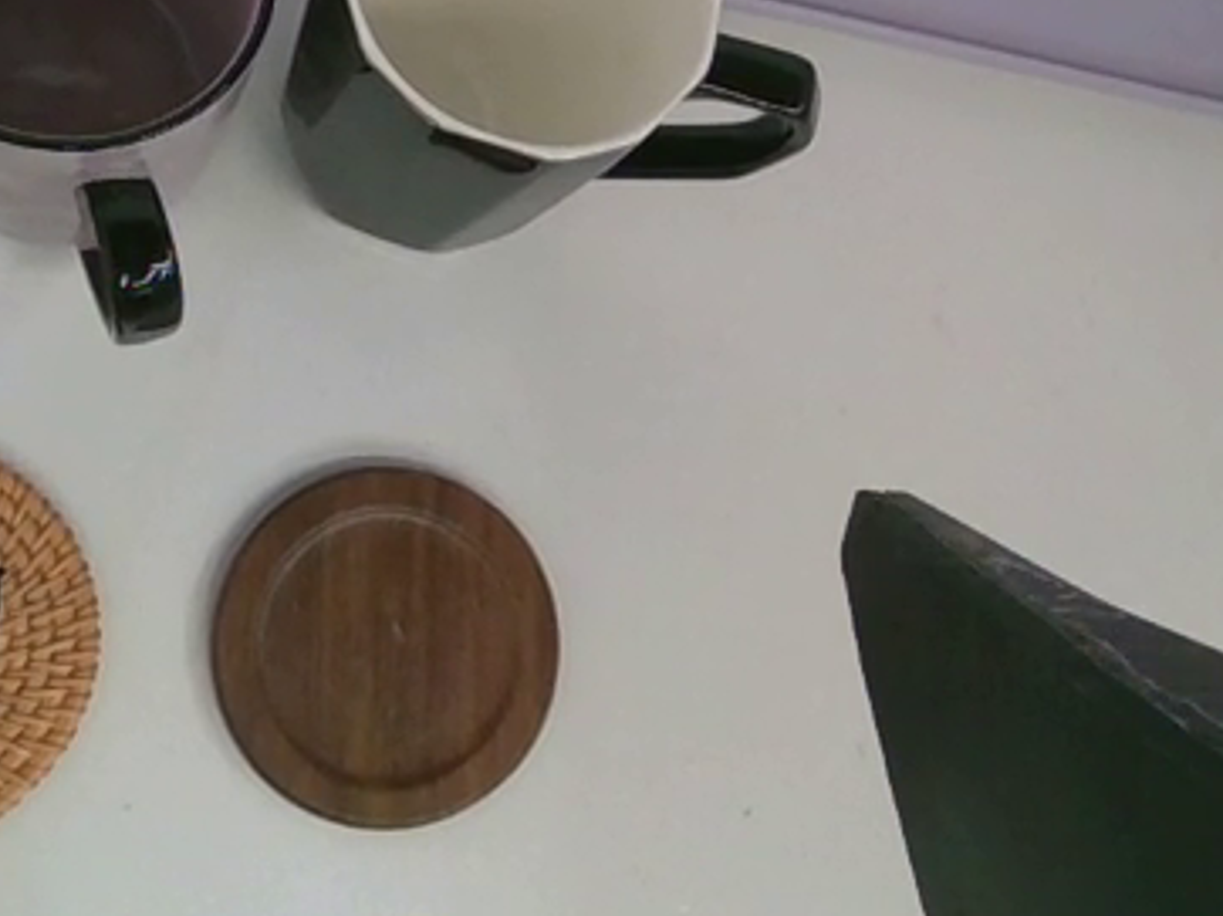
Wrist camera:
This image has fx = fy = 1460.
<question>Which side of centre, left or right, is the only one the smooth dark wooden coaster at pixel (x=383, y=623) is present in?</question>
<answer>left</answer>
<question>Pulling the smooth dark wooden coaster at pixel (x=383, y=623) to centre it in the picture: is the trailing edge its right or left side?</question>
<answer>left</answer>
